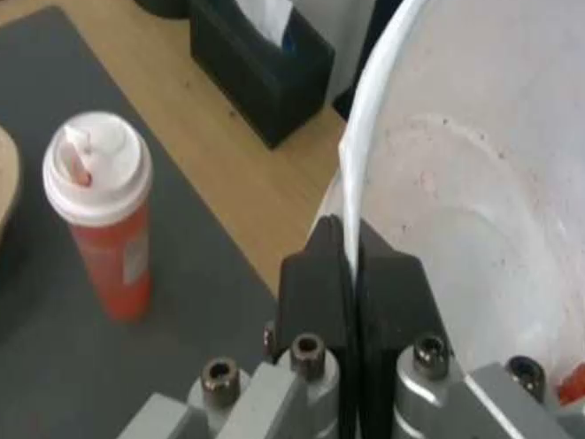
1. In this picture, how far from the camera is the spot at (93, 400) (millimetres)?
473 millimetres.
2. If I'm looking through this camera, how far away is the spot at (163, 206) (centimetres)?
59.7 centimetres.
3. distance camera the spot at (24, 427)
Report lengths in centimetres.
44.9 centimetres.
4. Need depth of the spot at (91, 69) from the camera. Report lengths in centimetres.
67.7 centimetres.
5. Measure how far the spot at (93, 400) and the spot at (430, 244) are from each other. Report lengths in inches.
16.6 inches.
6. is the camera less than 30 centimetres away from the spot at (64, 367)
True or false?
False.
